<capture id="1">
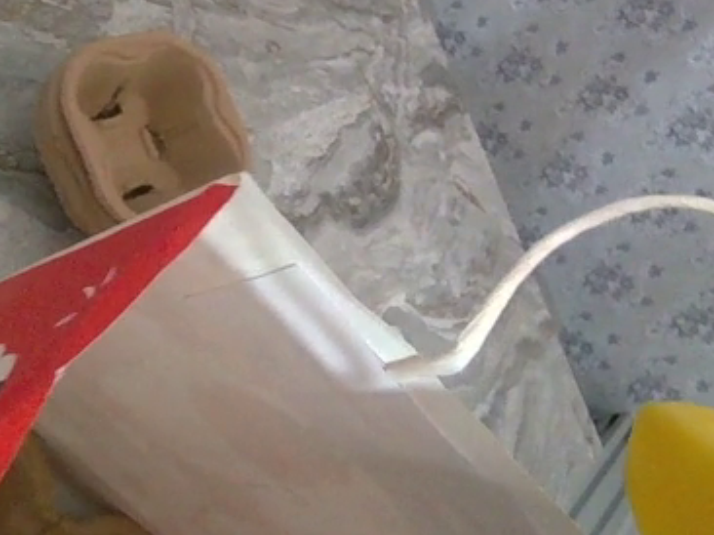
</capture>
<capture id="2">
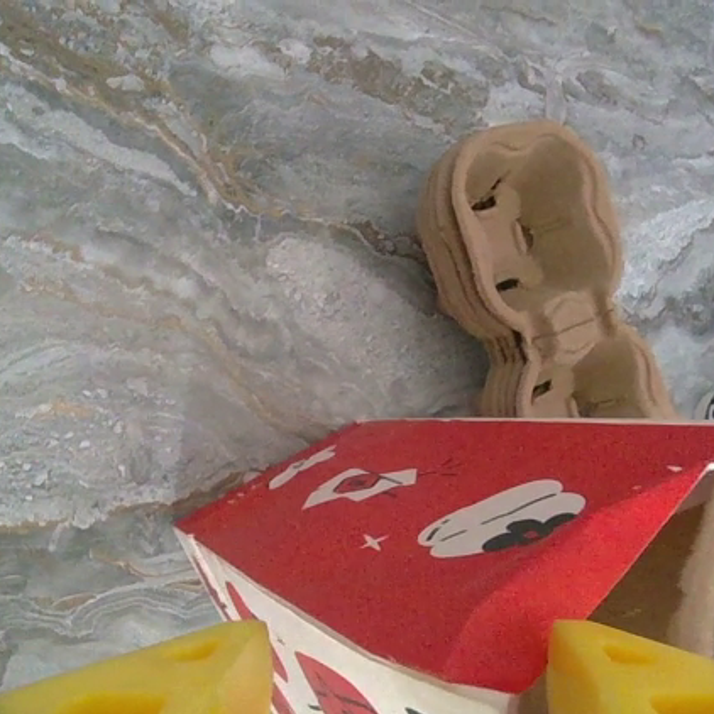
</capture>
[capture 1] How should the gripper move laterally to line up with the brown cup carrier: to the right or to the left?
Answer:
left
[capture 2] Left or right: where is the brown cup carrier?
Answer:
right
